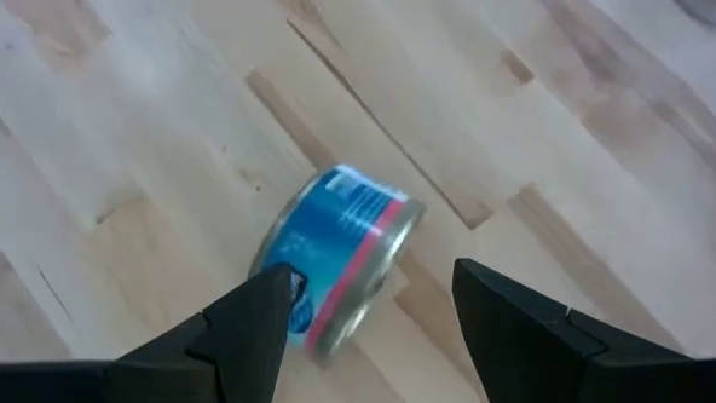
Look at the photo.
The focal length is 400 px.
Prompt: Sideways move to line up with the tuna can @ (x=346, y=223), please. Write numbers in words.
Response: one centimetre to the left

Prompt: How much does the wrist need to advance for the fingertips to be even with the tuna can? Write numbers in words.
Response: four centimetres

